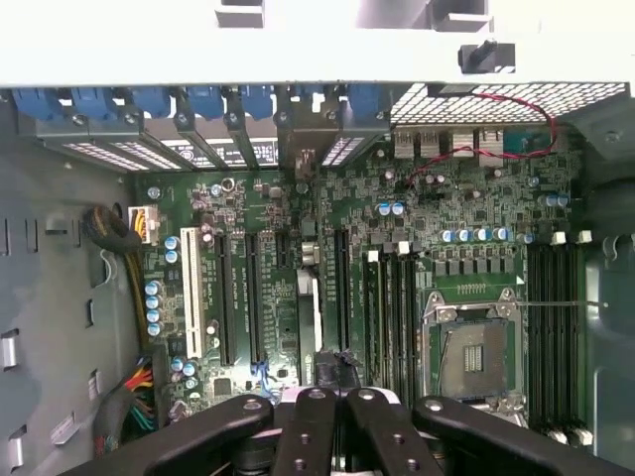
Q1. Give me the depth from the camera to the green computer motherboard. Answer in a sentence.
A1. It's roughly 27.0 cm from the lens.

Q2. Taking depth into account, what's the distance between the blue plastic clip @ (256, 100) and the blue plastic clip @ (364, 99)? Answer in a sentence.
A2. They're about 4.2 cm apart.

